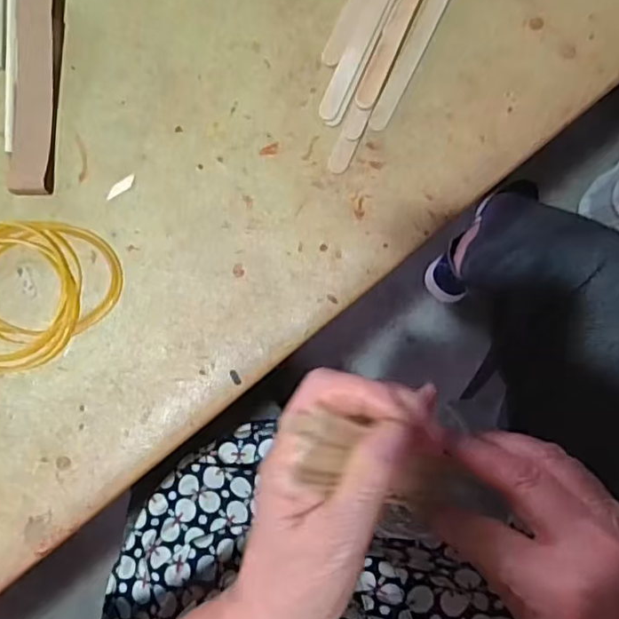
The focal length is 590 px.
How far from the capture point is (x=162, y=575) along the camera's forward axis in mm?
434

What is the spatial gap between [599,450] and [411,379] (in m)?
0.53

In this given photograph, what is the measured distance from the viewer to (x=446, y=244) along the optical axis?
1.01 meters

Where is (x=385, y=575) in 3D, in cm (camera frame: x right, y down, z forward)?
(4.5, 15.9, 35.3)

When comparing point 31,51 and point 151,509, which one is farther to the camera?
point 151,509

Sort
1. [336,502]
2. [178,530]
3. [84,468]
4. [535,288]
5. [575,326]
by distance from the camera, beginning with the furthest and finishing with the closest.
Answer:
[535,288] > [575,326] > [178,530] > [84,468] > [336,502]

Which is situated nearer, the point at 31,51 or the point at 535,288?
the point at 31,51

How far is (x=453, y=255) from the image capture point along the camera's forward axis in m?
0.97

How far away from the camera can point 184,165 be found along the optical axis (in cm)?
29.1

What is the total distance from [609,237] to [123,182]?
454 mm

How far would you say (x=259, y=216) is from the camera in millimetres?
287

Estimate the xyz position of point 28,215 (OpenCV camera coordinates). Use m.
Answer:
(-0.138, -0.046, 0.288)

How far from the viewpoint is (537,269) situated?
1.893 ft

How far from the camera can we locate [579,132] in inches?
41.44

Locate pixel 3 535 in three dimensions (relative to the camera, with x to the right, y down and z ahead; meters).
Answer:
(-0.143, 0.106, 0.273)

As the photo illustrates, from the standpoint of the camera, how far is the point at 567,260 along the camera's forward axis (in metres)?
0.55

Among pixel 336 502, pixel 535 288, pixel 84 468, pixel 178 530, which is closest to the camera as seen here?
pixel 336 502

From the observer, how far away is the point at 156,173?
0.955ft

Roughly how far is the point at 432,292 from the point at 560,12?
73.6 centimetres

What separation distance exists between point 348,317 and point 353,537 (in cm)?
76.8

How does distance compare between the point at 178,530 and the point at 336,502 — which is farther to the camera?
the point at 178,530

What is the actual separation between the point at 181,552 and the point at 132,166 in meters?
0.29

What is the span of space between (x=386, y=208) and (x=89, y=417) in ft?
0.57
